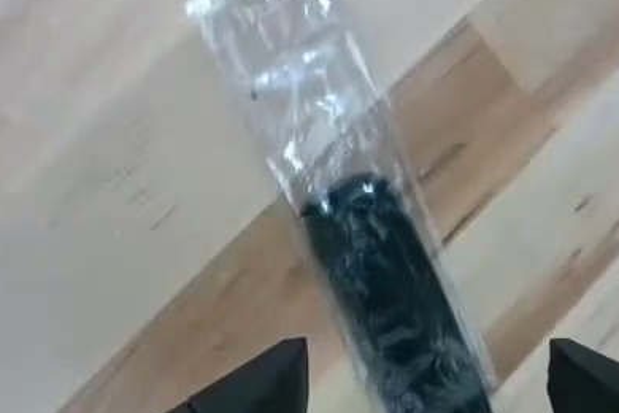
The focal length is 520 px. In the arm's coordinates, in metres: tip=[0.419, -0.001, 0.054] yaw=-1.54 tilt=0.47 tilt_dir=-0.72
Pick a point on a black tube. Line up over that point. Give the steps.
Black tube: at (421, 361)
Spot straight below the gripper: (373, 346)
Error right in the image ≈ 0.015 m
Error up in the image ≈ -0.004 m
Image right, in the arm's axes = (cos(yaw), sin(yaw)) = (cos(-1.54), sin(-1.54)) = (0.031, -1.000)
Image up, in the arm's axes = (-sin(yaw), cos(yaw)) = (1.000, 0.031)
Move = error right * image right + error up * image up = 0.015 * (0.031, -1.000) + (-0.004) * (1.000, 0.031) = (-0.004, -0.015) m
New position = tip + move = (0.419, -0.001) + (-0.004, -0.015) = (0.415, -0.016) m
Distance to move = sqrt((-0.004)^2 + (-0.015)^2) = 0.016 m
Lined up before moving (within 0.02 m)? 0.016 < 0.02, so yes
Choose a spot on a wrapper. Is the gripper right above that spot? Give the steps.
Wrapper: at (280, 42)
Spot straight below the gripper: (373, 346)
Error right in the image ≈ -0.026 m
Error up in the image ≈ 0.080 m
Image right, in the arm's axes = (cos(yaw), sin(yaw)) = (cos(-1.54), sin(-1.54)) = (0.031, -1.000)
Image up, in the arm's axes = (-sin(yaw), cos(yaw)) = (1.000, 0.031)
Move = error right * image right + error up * image up = -0.026 * (0.031, -1.000) + 0.080 * (1.000, 0.031) = (0.079, 0.028) m
New position = tip + move = (0.419, -0.001) + (0.079, 0.028) = (0.498, 0.027) m
Distance to move = sqrt(0.079^2 + 0.028^2) = 0.084 m
Lined up (within 0.02 m)? 0.084 >= 0.02, so no
